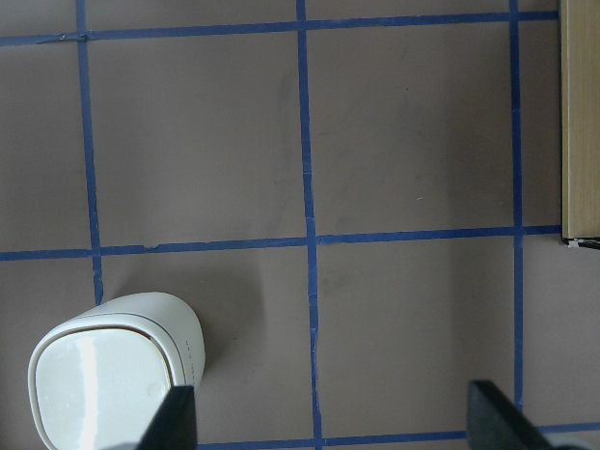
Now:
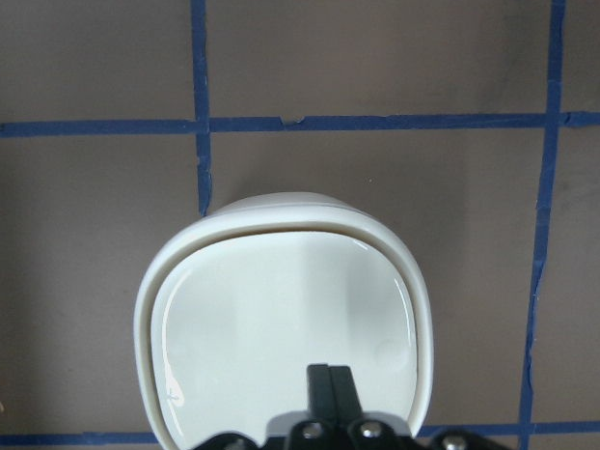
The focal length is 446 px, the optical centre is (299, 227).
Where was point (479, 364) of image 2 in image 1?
[283, 398]
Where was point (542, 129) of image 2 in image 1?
[306, 246]
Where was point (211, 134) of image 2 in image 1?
[101, 257]
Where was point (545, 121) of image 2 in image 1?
[307, 241]
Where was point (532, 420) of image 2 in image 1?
[323, 436]
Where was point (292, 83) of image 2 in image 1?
[149, 225]
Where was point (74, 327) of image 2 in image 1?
[19, 380]
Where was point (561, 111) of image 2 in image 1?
[316, 235]
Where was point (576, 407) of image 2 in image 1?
[352, 426]
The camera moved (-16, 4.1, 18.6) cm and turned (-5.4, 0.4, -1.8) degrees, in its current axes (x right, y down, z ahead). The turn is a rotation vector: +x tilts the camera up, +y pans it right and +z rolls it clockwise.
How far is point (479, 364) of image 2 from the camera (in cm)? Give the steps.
In image 1: (283, 398)
Lens distortion: small
Without the rotation = (283, 398) rotated by (5.4, -0.4, 1.8) degrees = (276, 351)
Shift in x = 276 - 479 = -203 px
Pixels from centre = 276 - 299 = -23 px
Depth = (focal length · move right - pixels from centre · move ahead) / shift = (446 · (-16) - (-23) · 18.6) / (-203) = (-7136 - (-427.8)) / (-203) = -6708.2 / (-203) = 33.0 cm
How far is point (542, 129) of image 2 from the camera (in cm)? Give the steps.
In image 1: (306, 246)
Lens distortion: small
Without the rotation = (306, 246) rotated by (5.4, -0.4, 1.8) degrees = (303, 204)
Shift in x = 303 - 542 = -239 px
Pixels from centre = 303 - 299 = 4 px
Depth = (focal length · move right - pixels from centre · move ahead) / shift = (446 · (-16) - 4 · 18.6) / (-239) = (-7136 - 74.4) / (-239) = -7210.4 / (-239) = 30.2 cm
